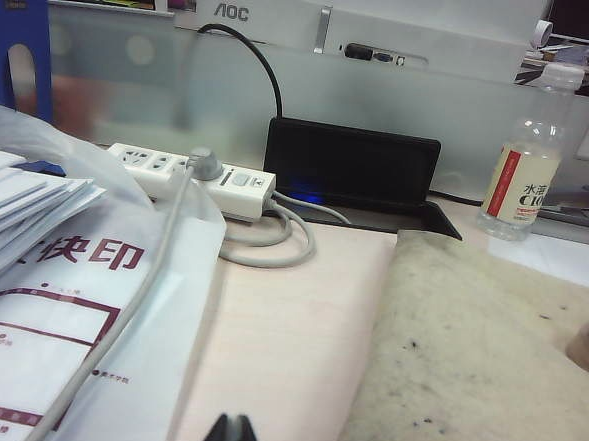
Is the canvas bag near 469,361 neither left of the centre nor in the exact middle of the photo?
yes
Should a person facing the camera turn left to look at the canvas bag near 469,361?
yes
